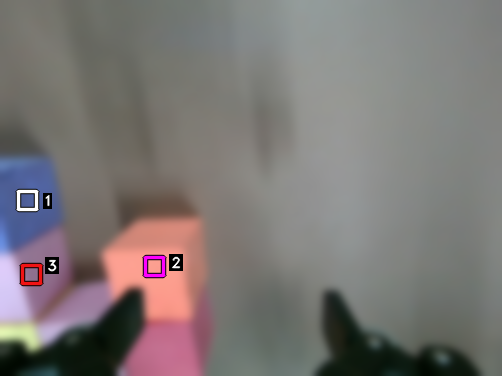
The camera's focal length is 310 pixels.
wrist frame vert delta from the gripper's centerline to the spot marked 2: up: 0.4 cm
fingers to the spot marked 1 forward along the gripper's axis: 7.4 cm
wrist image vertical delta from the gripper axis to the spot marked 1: up: 4.9 cm
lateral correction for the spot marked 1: left
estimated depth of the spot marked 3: 23.6 cm
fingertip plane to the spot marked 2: 5.2 cm
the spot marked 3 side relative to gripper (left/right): left
